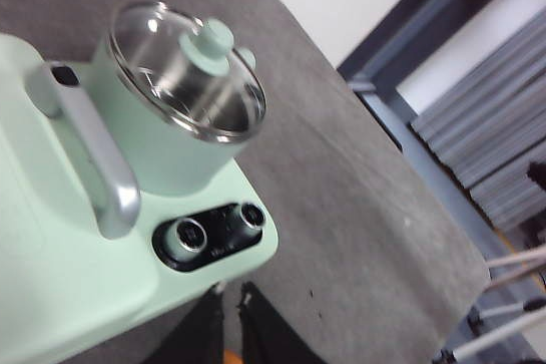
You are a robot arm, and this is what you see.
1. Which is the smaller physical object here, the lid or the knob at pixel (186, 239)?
the knob
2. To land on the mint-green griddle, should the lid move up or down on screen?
down
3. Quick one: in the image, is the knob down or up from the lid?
down
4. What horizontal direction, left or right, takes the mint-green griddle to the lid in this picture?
right
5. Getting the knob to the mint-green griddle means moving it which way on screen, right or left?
left
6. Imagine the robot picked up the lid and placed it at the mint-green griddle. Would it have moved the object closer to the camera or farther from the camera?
closer
